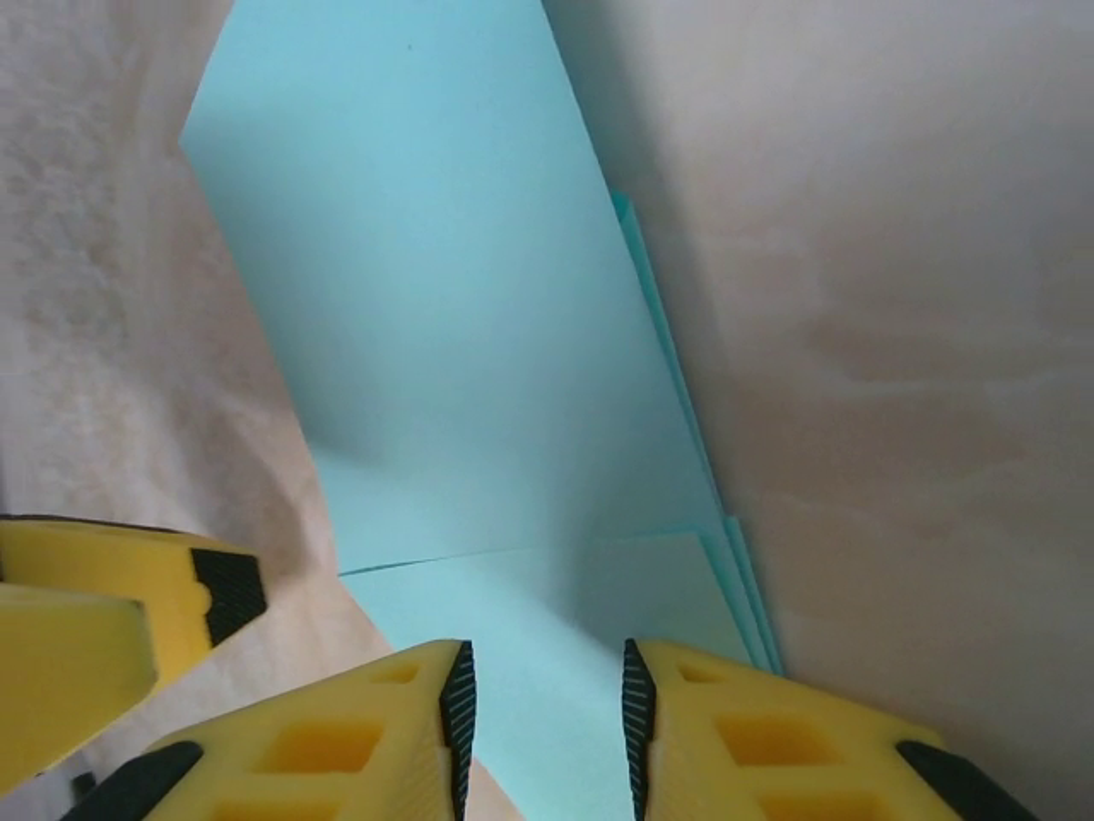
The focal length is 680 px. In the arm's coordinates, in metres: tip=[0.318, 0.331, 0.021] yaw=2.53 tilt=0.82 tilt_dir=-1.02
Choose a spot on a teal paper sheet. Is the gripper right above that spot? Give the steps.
Teal paper sheet: pixel (549, 616)
Where the gripper would land: (600, 645)
Error right in the picture ≈ -0.010 m
Error up in the picture ≈ 0.002 m
Picture right, in the arm's axes = (cos(yaw), sin(yaw)) = (cos(2.53), sin(2.53)) = (-0.819, 0.574)
Picture up, in the arm's axes = (-sin(yaw), cos(yaw)) = (-0.574, -0.819)
Move = error right × picture right + error up × picture up = -0.010 × (-0.819, 0.574) + 0.002 × (-0.574, -0.819) = (0.007, -0.007) m
Goal = tip + move = (0.318, 0.331) + (0.007, -0.007) = (0.325, 0.324) m
Length of the move = √(0.007² + (-0.007)²) = 0.010 m
Lined up (within 0.02 m)? 0.010 < 0.02, so yes
